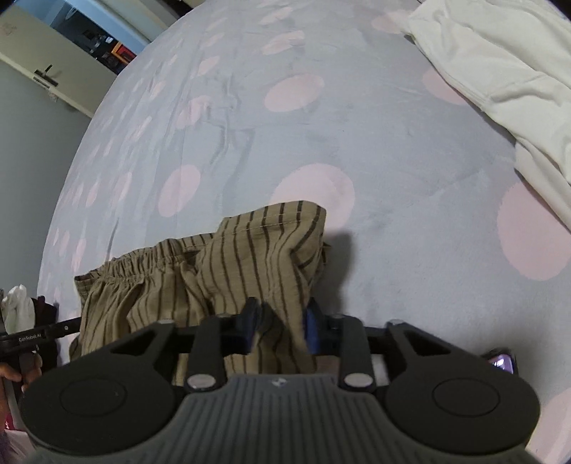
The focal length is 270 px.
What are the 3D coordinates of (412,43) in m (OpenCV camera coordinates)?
(0.139, -0.214, 0.207)

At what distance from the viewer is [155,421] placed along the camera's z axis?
40mm

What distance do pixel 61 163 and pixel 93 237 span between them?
67.87 inches

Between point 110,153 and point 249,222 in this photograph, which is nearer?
point 249,222

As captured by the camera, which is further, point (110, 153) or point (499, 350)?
point (110, 153)

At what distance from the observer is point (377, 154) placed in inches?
7.42

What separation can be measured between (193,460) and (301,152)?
8.82 inches

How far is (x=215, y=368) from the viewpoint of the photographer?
60 mm

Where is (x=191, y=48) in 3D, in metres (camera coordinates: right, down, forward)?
(-0.237, -0.487, 0.518)

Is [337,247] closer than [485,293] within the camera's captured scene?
No

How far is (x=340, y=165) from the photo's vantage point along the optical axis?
20.0 centimetres

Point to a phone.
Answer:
(501, 359)

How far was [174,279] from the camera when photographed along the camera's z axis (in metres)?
0.182

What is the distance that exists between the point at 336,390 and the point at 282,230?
103mm

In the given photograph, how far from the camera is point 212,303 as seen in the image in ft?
0.558

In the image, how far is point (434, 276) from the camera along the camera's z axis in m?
0.144

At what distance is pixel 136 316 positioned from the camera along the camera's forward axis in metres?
0.179

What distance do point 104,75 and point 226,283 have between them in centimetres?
271.0

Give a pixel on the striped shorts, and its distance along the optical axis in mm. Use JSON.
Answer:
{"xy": [221, 271], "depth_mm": 159}
